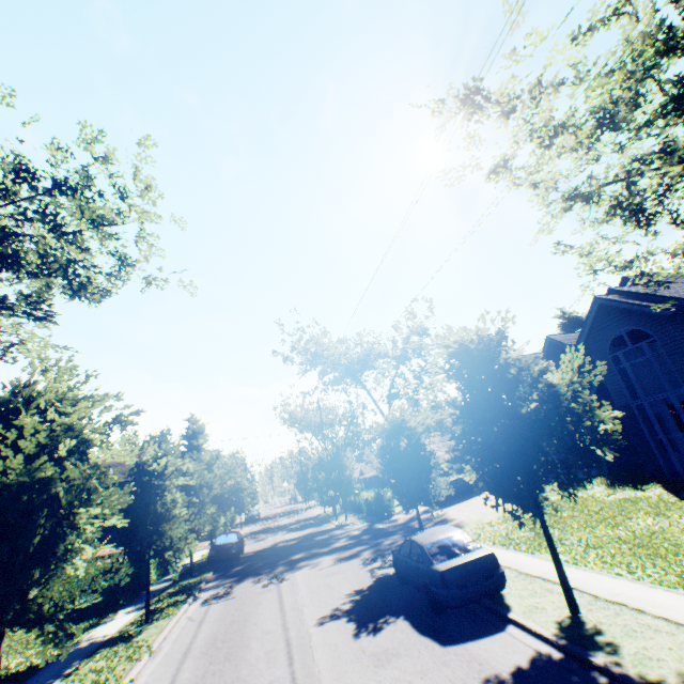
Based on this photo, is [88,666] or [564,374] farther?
[88,666]

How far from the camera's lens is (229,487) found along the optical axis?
28094 millimetres

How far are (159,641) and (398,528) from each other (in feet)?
49.7

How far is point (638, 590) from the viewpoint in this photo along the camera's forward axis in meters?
7.85

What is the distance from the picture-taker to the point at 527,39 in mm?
7691

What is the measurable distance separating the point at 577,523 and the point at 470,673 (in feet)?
35.3

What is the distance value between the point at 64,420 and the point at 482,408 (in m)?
9.33

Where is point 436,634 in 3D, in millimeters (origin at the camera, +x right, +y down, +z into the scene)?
(2173, 6714, 7855)

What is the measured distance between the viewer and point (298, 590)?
1316 centimetres

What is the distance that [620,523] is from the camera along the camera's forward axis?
12812 millimetres

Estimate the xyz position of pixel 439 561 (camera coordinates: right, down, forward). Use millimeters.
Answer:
(2589, 5815, 9055)

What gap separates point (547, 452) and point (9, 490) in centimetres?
1071

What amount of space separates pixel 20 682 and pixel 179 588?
8149 mm

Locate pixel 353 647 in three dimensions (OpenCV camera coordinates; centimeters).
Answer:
(26, 713, 799)

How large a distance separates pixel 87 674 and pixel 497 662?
10294 millimetres

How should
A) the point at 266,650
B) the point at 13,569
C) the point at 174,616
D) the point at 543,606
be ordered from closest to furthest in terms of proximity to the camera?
the point at 13,569
the point at 543,606
the point at 266,650
the point at 174,616

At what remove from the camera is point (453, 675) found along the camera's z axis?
246 inches

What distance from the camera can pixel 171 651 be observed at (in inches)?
386

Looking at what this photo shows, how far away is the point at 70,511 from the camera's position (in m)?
6.27

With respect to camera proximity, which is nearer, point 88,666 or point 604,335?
point 88,666

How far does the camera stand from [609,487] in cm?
1781

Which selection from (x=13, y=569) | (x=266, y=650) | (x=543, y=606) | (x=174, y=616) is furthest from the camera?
(x=174, y=616)

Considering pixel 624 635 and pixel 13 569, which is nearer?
pixel 13 569
